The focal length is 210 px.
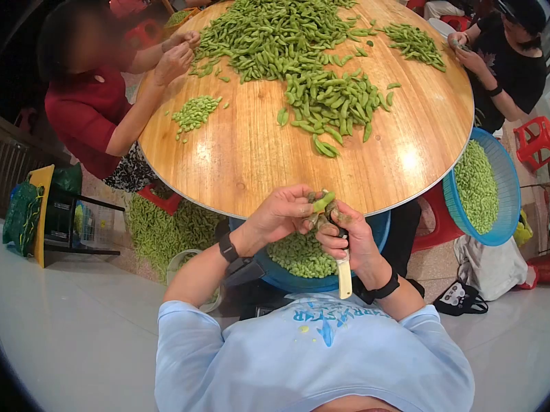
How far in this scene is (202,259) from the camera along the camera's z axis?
0.336 metres

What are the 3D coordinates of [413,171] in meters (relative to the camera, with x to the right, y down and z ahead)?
(0.281, -0.068, 0.358)

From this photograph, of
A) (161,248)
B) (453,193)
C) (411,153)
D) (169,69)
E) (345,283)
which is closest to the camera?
(345,283)

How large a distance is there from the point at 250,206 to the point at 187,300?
0.213 m

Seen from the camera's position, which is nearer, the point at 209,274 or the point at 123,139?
the point at 209,274

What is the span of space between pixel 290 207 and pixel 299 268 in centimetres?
30.2

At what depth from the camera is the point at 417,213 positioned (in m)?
0.521

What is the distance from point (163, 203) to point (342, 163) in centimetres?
125.0

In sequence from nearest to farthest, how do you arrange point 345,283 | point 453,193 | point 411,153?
point 345,283, point 411,153, point 453,193

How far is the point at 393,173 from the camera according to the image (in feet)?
1.202

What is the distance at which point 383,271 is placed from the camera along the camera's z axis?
0.310 metres

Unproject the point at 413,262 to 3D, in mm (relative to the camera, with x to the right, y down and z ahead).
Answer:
(758, 323, 958)

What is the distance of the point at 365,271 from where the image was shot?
0.316 meters

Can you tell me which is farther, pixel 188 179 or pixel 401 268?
pixel 401 268

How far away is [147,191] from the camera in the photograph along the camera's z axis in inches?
50.58

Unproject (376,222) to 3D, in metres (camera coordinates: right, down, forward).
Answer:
(0.258, 0.043, 0.496)

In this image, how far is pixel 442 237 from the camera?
2.075 feet

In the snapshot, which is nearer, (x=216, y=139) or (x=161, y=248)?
(x=216, y=139)

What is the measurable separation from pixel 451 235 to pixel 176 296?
87.4 centimetres

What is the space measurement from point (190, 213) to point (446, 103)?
1226 mm

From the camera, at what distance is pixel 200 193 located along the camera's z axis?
0.429 meters

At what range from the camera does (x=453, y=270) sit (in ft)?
2.925

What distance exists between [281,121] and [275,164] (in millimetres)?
99
